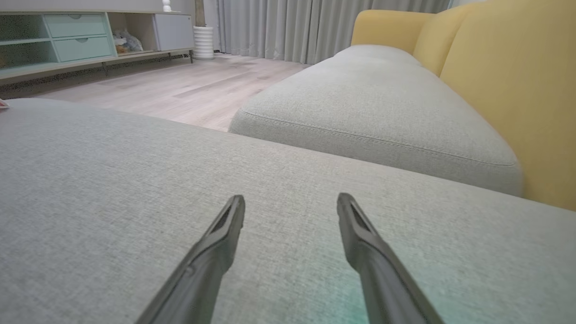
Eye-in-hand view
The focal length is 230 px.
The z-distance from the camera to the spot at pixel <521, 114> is 19.0 in.
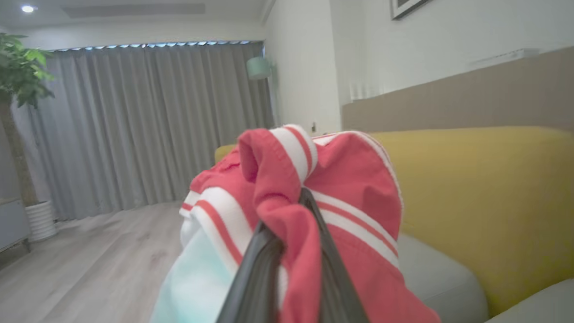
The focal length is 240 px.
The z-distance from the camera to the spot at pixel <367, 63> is 71.7 in.
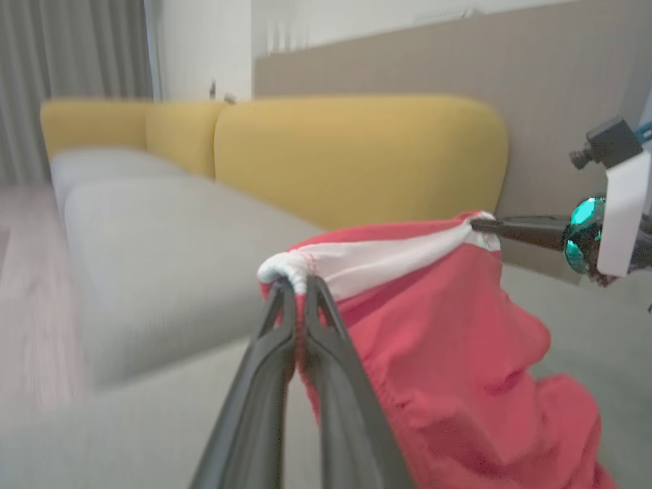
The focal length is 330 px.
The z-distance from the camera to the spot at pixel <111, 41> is 107.5 in.
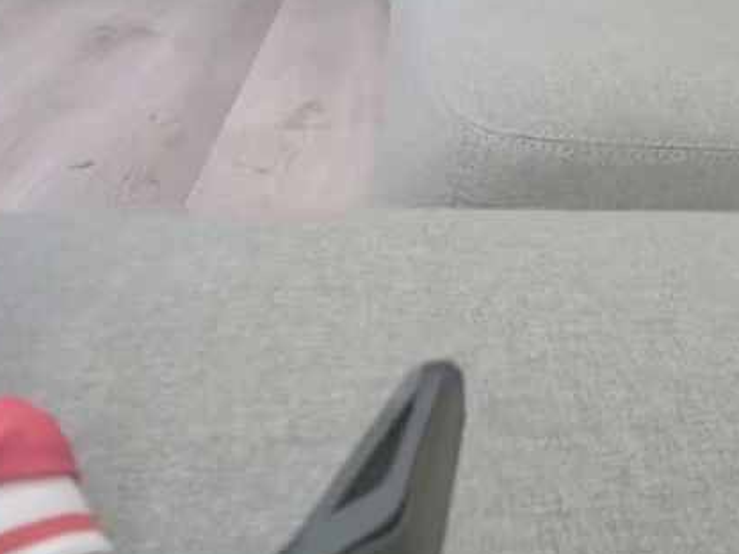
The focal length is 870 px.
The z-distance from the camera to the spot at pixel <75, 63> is 67.5 in.
